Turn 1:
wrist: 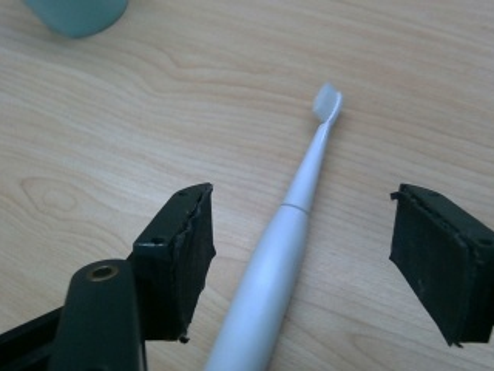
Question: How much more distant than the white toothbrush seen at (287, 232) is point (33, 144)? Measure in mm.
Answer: Roughly 75 millimeters.

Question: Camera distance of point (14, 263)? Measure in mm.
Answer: Roughly 197 millimeters.

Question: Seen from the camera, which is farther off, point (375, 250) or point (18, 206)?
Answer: Point (18, 206).

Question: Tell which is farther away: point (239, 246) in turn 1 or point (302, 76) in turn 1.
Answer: Point (302, 76) in turn 1.

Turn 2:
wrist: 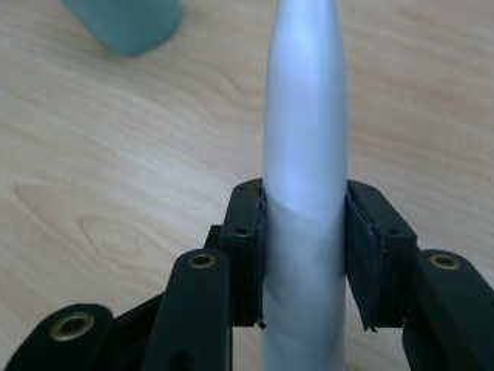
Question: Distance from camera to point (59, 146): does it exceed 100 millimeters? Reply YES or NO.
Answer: YES.

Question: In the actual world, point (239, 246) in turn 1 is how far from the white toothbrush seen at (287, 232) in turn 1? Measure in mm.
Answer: Roughly 32 millimeters.

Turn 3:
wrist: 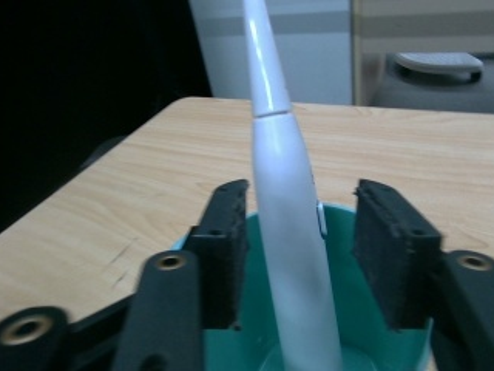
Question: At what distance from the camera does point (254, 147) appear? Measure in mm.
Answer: Roughly 125 millimeters.

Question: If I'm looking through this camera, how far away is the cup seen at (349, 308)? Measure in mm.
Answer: Roughly 170 millimeters.

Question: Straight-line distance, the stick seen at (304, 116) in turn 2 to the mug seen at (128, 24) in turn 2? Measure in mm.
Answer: Roughly 199 millimeters.

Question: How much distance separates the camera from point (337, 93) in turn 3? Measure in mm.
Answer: Roughly 1315 millimeters.

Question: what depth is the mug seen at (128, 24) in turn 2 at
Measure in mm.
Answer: Roughly 233 millimeters.

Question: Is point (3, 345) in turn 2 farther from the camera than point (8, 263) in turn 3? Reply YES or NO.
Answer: NO.

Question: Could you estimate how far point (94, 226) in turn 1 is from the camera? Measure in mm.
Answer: Roughly 199 millimeters.

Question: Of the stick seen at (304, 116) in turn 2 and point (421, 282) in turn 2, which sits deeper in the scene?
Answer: The stick seen at (304, 116) in turn 2.

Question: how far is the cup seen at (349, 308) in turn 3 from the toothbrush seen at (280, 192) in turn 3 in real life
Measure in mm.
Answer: Roughly 89 millimeters.

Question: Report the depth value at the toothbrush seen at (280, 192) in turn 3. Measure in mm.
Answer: Roughly 120 millimeters.

